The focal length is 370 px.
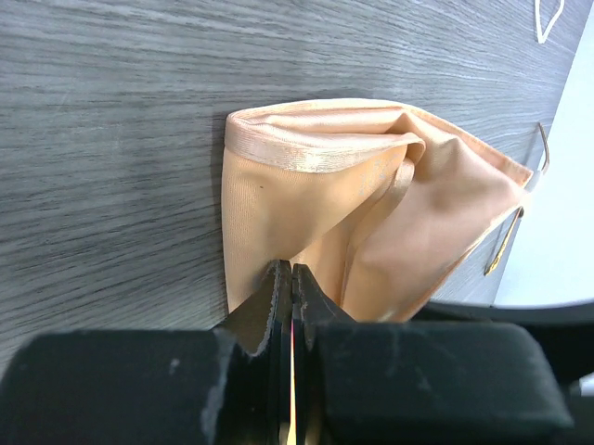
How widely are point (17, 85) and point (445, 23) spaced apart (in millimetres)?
205

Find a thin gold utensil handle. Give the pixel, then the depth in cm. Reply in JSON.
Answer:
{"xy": [498, 255], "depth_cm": 49.3}

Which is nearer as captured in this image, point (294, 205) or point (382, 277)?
point (294, 205)

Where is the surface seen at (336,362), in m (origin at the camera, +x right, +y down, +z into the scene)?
(0.003, 0.012, 0.033)

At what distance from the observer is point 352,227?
0.165 m

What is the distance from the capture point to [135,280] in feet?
0.363

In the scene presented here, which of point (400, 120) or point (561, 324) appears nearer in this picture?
point (561, 324)

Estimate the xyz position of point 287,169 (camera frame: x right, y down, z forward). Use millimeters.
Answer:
(-3, -18, 118)

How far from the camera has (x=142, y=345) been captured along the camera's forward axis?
0.033m

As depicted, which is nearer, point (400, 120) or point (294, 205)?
point (294, 205)

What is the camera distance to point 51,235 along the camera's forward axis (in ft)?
0.295

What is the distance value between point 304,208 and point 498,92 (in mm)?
257

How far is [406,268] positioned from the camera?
156 millimetres

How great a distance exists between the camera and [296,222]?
135 millimetres

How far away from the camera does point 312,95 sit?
0.142m

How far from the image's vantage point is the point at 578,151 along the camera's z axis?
20.42 inches

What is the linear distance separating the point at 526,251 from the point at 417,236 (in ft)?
1.839

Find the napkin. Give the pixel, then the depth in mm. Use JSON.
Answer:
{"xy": [306, 205], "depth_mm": 131}
